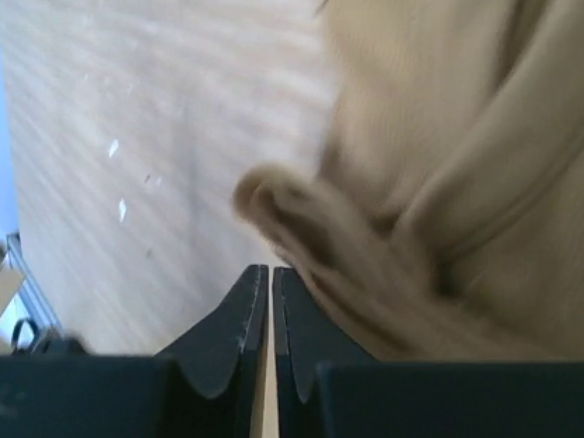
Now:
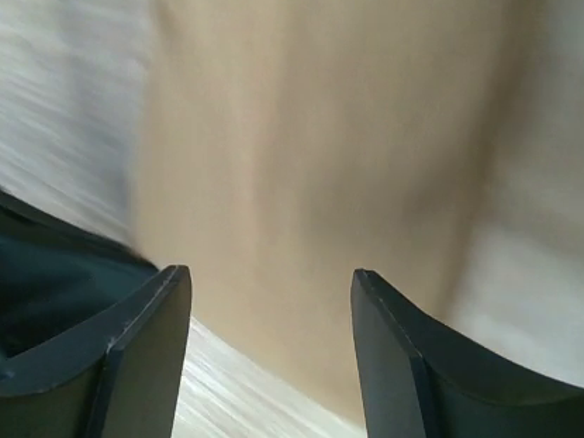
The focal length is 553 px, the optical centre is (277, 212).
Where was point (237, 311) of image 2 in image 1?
out of view
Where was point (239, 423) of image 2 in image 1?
out of view
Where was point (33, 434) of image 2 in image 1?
on the gripper
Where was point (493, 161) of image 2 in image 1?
out of view
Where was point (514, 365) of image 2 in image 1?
on the gripper
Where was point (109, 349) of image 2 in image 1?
on the gripper
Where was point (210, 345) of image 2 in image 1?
out of view
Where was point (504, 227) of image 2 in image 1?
out of view
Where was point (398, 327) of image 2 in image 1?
on the gripper
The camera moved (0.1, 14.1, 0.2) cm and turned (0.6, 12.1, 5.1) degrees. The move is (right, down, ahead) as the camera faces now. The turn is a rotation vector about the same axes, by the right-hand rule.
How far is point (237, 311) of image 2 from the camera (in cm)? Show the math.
Same point in image 1: out of view, so can't triangulate
Estimated depth ≈ 25.5 cm
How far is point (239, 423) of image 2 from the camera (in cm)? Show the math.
Same point in image 1: out of view, so can't triangulate
Estimated depth ≈ 27.6 cm
